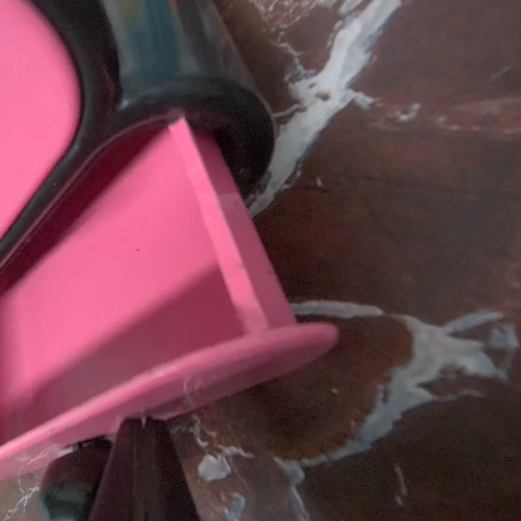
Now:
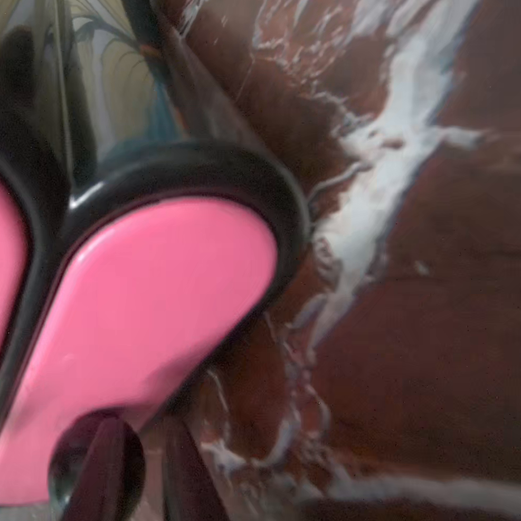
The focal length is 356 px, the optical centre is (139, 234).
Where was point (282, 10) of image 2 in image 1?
out of view
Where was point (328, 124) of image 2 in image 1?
[283, 70]
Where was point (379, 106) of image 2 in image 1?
[321, 66]
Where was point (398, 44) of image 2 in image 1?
[344, 22]
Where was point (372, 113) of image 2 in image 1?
[315, 69]
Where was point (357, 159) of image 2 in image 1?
[297, 101]
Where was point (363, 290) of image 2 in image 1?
[280, 193]
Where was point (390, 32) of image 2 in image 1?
[341, 10]
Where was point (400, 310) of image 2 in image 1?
[300, 208]
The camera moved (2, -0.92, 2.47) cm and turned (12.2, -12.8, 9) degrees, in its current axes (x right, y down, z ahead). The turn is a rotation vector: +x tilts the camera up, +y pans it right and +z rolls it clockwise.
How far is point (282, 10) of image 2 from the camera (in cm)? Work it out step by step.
In image 1: out of view, so can't triangulate
Depth ≈ 11.5 cm
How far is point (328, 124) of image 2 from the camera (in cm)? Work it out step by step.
In image 1: (283, 70)
Lens distortion: small, but non-square pixels can throw off triangulation
Depth ≈ 9.2 cm
